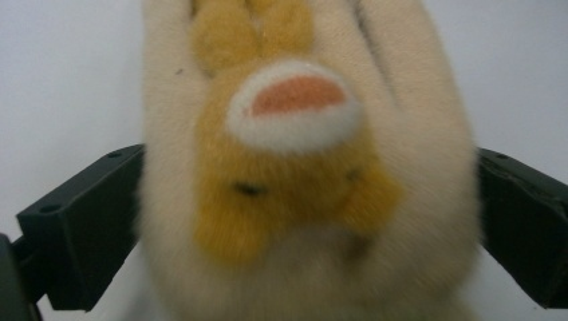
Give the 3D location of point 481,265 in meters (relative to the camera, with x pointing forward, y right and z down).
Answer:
(0.091, 0.063, 0.033)

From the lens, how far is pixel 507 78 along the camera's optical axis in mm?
121

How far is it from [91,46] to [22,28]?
32 millimetres

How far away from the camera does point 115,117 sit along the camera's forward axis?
0.373ft

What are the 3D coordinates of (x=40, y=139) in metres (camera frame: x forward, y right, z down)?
(0.111, -0.093, -0.008)

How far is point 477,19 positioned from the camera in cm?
12.9

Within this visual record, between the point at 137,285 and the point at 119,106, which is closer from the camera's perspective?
the point at 137,285

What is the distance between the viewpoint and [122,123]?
0.11 meters

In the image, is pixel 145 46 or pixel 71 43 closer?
pixel 145 46

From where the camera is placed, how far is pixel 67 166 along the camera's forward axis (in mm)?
108

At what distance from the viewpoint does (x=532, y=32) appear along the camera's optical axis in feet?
0.42

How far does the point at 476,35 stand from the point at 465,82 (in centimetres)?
2.5

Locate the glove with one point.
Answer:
(302, 166)

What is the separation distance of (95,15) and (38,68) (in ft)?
0.11

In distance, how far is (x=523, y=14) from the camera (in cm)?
13.0

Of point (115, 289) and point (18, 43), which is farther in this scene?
point (18, 43)

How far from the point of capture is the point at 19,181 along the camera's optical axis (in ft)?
0.35

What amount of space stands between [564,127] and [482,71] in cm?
3.8
